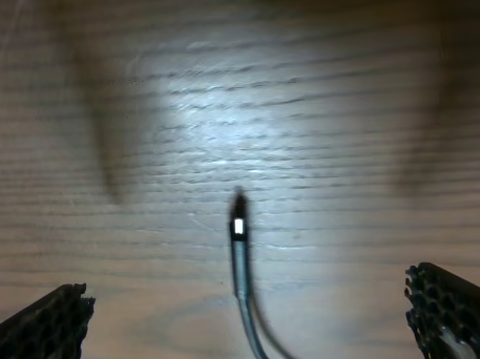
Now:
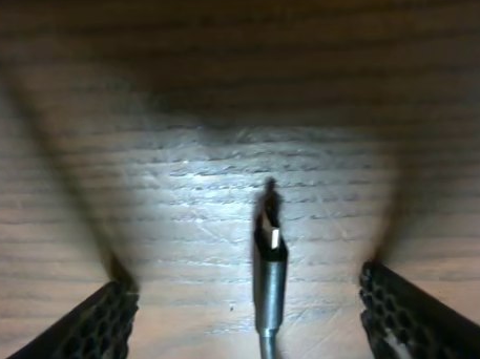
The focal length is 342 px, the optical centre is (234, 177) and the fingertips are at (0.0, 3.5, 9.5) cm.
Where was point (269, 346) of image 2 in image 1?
[245, 310]
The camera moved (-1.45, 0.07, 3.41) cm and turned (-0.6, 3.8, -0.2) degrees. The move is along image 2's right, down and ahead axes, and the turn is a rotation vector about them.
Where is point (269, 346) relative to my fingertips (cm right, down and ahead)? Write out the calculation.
In image 1: (245, 310)
Lens distortion: small
Corrected for the turn = (245, 310) rotated by (0.6, -3.8, 0.2) degrees = (222, 306)
Parallax in x = 222 - 269 = -47 px
Pixels from centre = 222 - 234 = -12 px
Depth = (focal length * move right - pixels from centre * move ahead) / parallax = (342 * (-1.45) - (-12) * 3.41) / (-47) = (-495.9 - (-40.92)) / (-47) = -454.98 / (-47) = 9.7 cm
Right of the camera = (x - centre x) * depth / focal length = (269 - 234) * 9.7 / 342 = 1.0 cm
Down from the camera = (y - centre y) * depth / focal length = (346 - 177) * 9.7 / 342 = 4.8 cm
From the fingertips = (right, down, depth) - fingertips = (1.0, 4.8, 9.7) - (0.0, 3.5, 9.5) = (1.0, 1.3, 0.2) cm
Would the fingertips close on that exact spot? maybe
